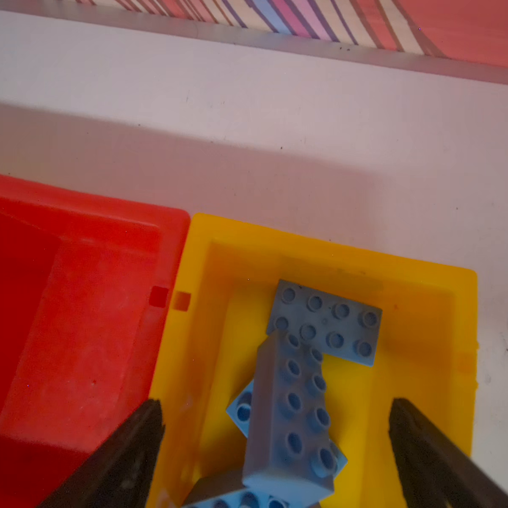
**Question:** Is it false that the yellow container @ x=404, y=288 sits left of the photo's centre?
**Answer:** yes

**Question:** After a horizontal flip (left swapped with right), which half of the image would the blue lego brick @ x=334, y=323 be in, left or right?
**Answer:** left

